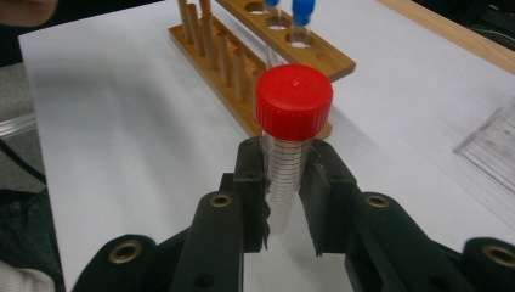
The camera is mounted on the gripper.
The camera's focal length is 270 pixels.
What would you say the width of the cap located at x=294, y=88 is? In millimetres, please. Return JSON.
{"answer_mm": 16}

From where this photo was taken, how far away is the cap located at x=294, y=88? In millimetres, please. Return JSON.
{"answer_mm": 60}

